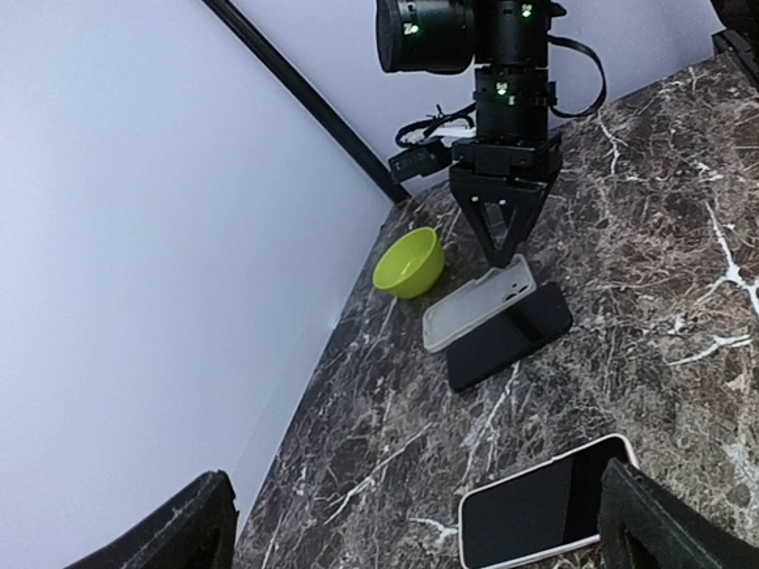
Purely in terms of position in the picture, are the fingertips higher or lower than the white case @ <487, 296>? lower
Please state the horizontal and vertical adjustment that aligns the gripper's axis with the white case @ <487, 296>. right 8.9cm, down 16.4cm
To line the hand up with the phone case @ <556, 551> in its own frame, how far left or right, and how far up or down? right 10.0cm, down 20.0cm
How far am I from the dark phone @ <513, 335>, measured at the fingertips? 37.1cm
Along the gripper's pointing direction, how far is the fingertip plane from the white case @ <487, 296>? 40.1cm
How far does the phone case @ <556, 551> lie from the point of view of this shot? 25.5cm
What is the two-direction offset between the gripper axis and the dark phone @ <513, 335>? right 10.4cm, down 16.4cm
